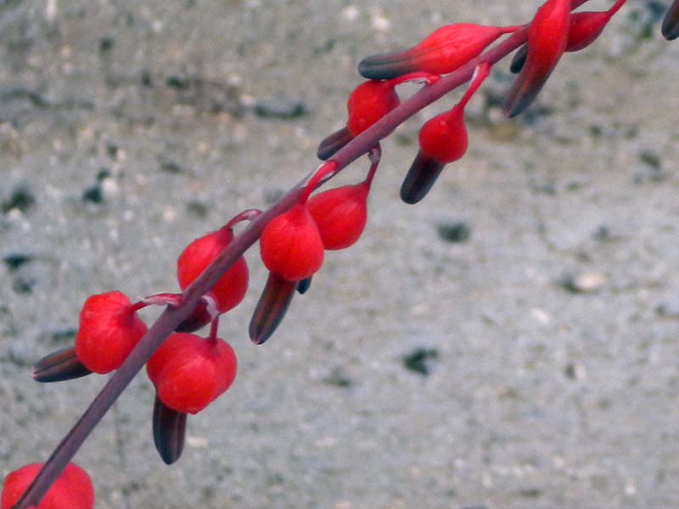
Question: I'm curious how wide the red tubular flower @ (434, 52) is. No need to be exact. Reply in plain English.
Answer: 7mm or so.

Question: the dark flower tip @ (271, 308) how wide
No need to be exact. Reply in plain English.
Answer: It measures about 6mm.

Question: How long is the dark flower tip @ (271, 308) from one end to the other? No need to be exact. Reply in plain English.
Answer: Approximately 13mm.

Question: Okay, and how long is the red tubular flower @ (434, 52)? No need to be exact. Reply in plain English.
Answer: About 30mm, I think.

